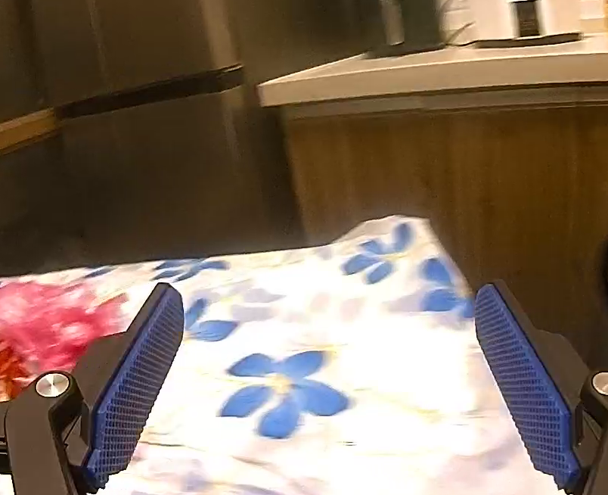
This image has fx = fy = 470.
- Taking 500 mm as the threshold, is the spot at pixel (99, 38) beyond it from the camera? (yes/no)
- Yes
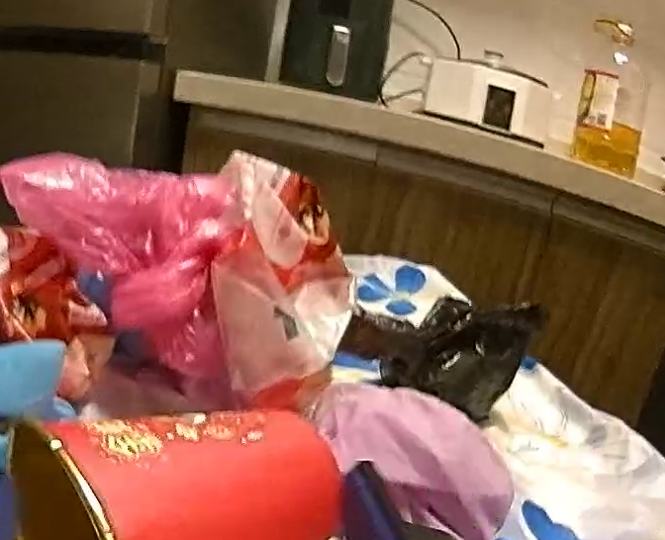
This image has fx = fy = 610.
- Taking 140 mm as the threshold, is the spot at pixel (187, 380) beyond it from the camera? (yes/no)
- Yes
